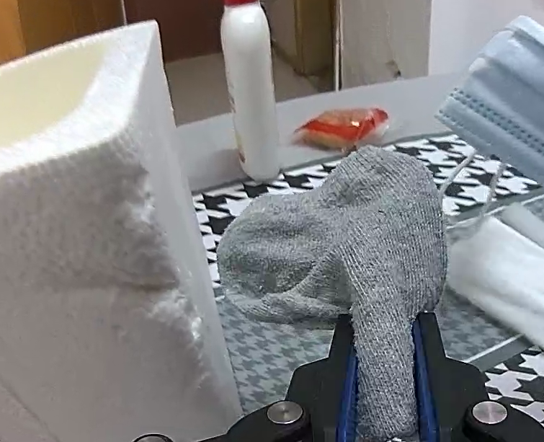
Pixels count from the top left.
The z-distance from the camera to the spot at pixel 347,73 is 2098mm.
A straight line from the spot at pixel 347,73 to the spot at pixel 223,25 would be 1912mm long.
Seen from the camera, of the spot at pixel 474,384 and the spot at pixel 223,25 the further one is the spot at pixel 223,25.
The spot at pixel 163,36 has a depth from the camera of 3516mm.
The spot at pixel 142,428 is at a depth of 156mm.
The estimated depth of the spot at pixel 24,372 from the camera is 126mm.
The depth of the spot at pixel 49,244 is 105mm.
Taking depth into account, the spot at pixel 474,384 and the spot at pixel 163,36 are 3918mm apart.
